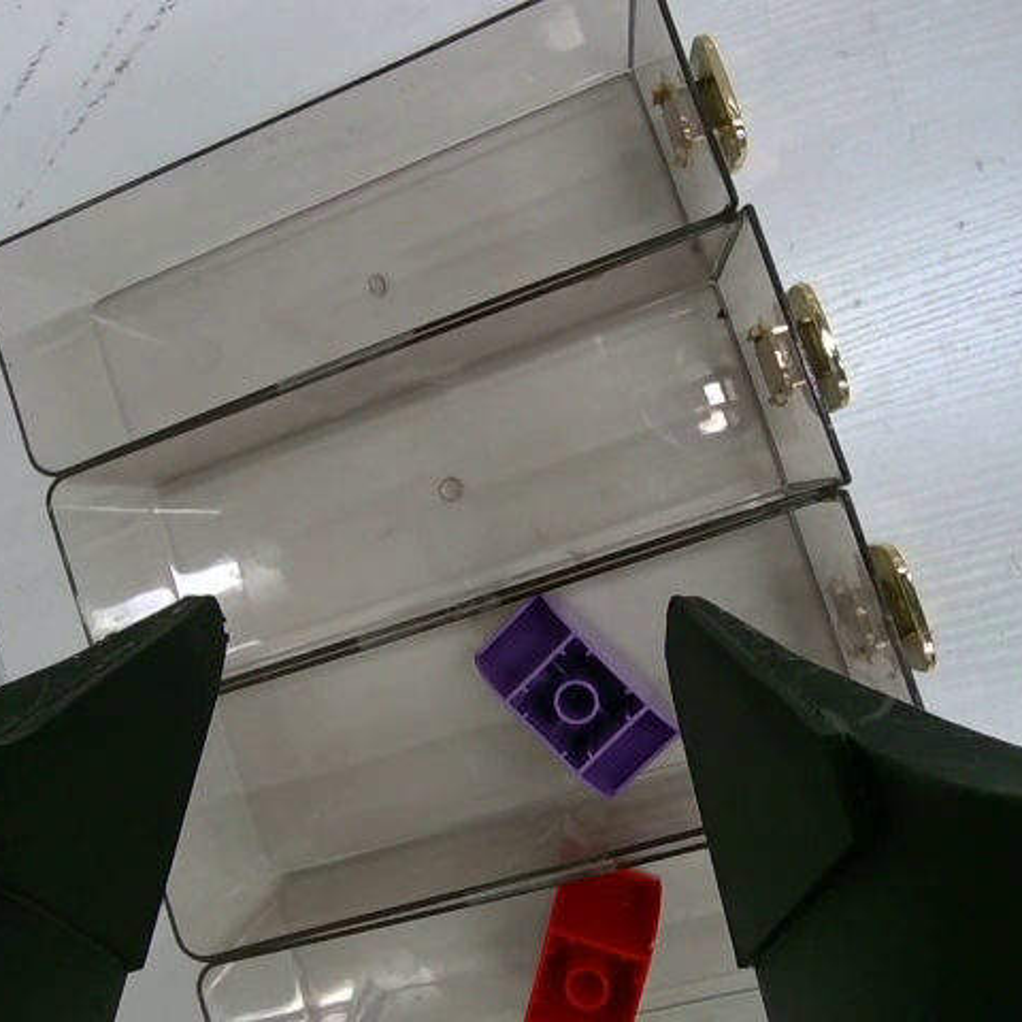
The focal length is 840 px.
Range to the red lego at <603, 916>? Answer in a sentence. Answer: I'd estimate 25.3 centimetres.
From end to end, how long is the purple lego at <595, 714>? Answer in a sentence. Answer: I'd guess 6.0 centimetres.
